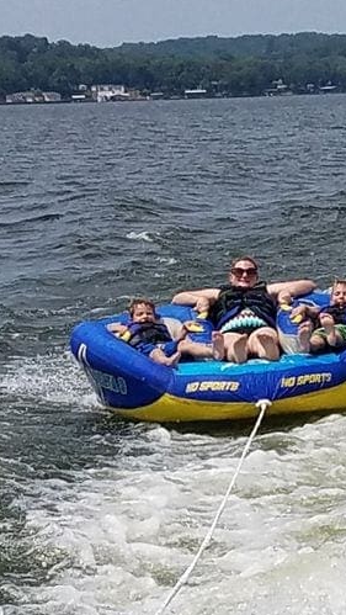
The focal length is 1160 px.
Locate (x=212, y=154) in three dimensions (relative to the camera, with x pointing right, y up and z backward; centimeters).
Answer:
(115, 442, -3379)

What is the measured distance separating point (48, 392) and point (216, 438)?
69.1 inches

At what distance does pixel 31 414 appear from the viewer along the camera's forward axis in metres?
8.03

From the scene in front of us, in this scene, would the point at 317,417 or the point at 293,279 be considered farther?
the point at 293,279

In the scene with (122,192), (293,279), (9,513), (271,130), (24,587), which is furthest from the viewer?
(271,130)

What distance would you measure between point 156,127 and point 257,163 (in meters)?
27.3

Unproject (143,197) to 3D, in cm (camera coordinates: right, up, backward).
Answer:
(-54, 201, -2144)

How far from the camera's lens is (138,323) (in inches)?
314

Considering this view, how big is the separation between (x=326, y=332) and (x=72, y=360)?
2.61 metres

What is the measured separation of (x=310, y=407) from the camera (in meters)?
7.51

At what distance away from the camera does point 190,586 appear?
516 cm

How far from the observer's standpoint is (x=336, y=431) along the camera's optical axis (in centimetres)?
732

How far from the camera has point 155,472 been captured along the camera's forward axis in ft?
22.1

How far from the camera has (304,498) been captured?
618cm

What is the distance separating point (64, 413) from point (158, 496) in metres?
1.91

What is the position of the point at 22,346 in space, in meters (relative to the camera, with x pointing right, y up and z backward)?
(-1.31, -0.35, -10.20)

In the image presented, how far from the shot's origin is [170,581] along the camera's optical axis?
17.1 ft

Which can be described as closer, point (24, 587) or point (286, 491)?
point (24, 587)

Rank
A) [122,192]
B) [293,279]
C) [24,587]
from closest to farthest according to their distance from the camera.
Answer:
[24,587]
[293,279]
[122,192]

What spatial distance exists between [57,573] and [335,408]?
285 centimetres

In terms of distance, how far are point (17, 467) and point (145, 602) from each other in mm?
2092

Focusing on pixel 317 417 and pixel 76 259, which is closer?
pixel 317 417

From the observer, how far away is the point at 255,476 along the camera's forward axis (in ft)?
21.5
